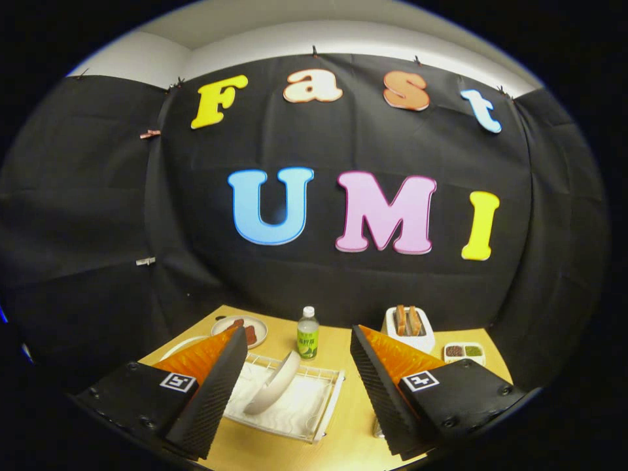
- farther one between point 194,294 and point 264,378: point 194,294
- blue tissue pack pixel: can't see any blue tissue pack
- depth reading for the small white two-part tray: 46 centimeters
- white toaster in view: yes
- round dish position in the image: 226,324
